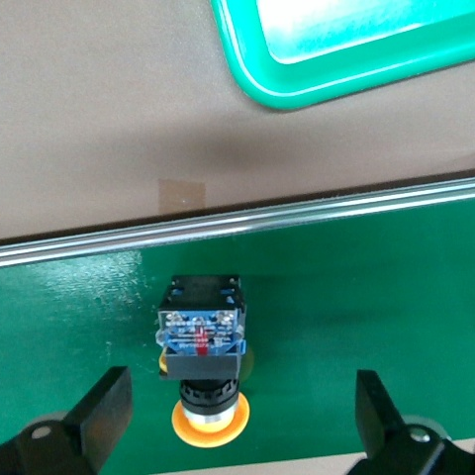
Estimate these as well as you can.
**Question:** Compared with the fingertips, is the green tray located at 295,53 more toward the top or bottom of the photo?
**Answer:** top

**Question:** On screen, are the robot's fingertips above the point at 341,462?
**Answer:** yes

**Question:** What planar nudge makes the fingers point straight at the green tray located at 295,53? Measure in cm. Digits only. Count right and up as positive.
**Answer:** [+2.4, +15.5]

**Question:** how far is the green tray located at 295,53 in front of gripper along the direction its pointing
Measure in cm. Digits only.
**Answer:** 6.2

